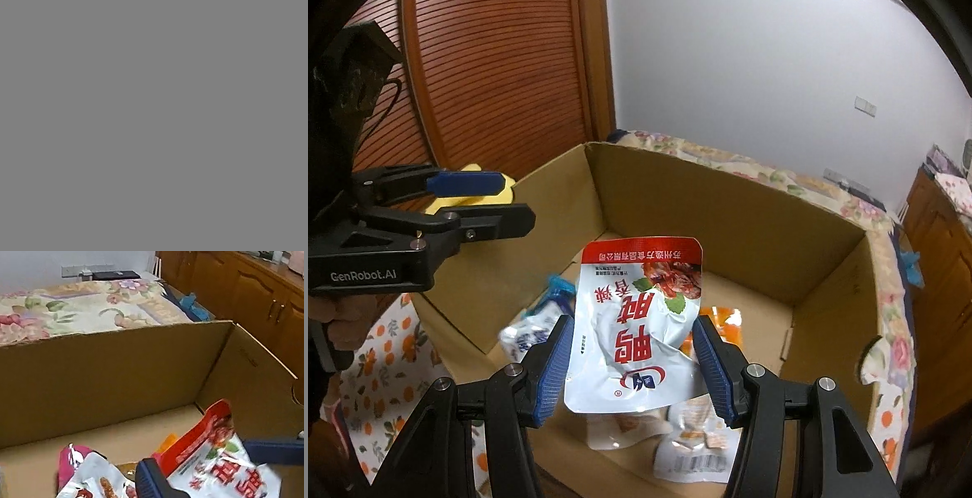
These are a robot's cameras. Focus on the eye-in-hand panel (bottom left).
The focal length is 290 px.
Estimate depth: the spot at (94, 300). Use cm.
117.8 cm
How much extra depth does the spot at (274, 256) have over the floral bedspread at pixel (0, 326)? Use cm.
66.0 cm
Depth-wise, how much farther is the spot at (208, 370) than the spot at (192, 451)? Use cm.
18.9 cm
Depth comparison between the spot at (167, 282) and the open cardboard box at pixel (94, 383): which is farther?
the spot at (167, 282)
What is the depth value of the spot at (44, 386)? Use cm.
24.8 cm
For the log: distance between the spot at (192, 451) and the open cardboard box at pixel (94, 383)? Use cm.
14.1 cm
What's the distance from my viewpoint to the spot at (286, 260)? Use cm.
155.1 cm
